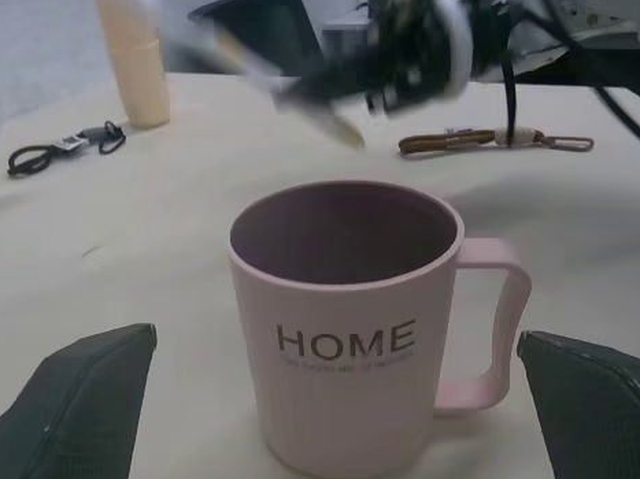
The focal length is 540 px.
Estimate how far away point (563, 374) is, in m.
0.09
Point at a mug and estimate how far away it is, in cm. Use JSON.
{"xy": [348, 353], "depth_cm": 16.4}
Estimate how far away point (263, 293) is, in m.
0.16
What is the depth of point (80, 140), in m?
0.59
